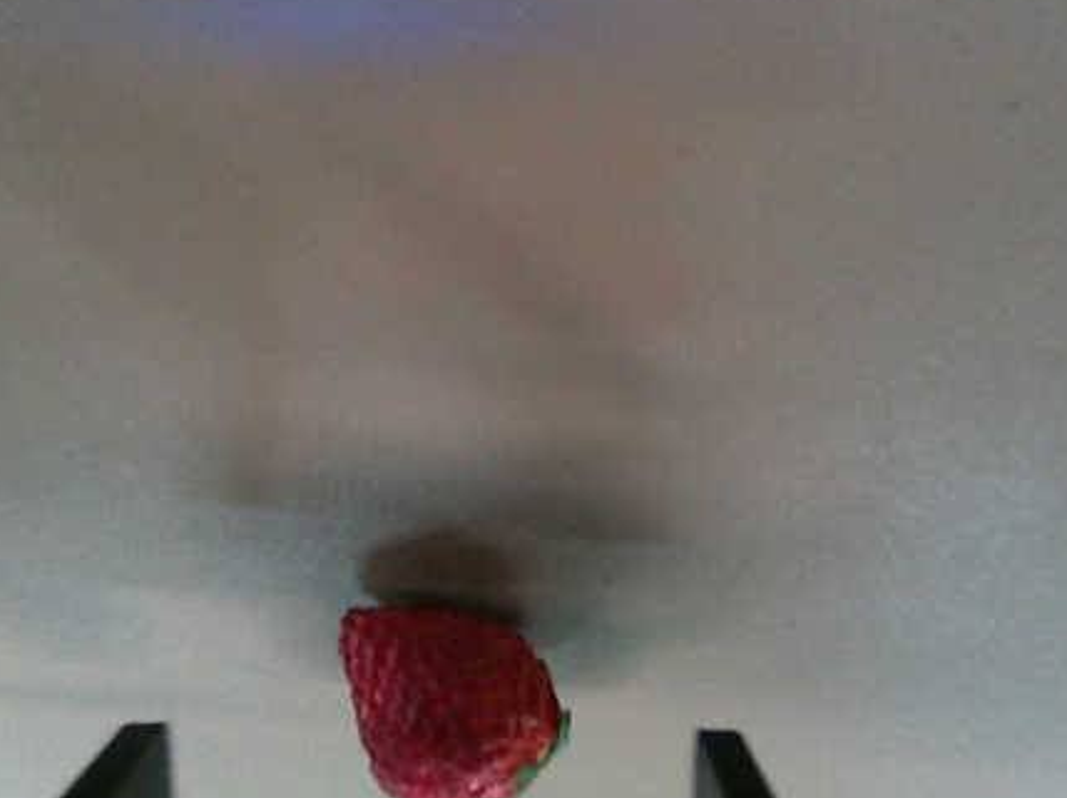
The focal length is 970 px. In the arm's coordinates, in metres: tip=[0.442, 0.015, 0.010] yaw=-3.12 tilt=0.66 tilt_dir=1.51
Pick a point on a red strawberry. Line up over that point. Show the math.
Red strawberry: pixel (456, 704)
Where the gripper would land: (440, 754)
Gap right in the picture ≈ 0.003 m
Gap up in the picture ≈ 0.021 m
Picture right, in the arm's axes = (cos(yaw), sin(yaw)) = (cos(-3.12), sin(-3.12)) = (-1.000, -0.022)
Picture up, in the arm's axes = (-sin(yaw), cos(yaw)) = (0.022, -1.000)
Move = gap right × picture right + gap up × picture up = 0.003 × (-1.000, -0.022) + 0.021 × (0.022, -1.000) = (-0.003, -0.021) m
New position = tip + move = (0.442, 0.015) + (-0.003, -0.021) = (0.439, -0.006) m
Length of the move = √((-0.003)² + (-0.021)²) = 0.021 m
Already lined up (within 0.02 m)? 0.021 ≥ 0.02, so no
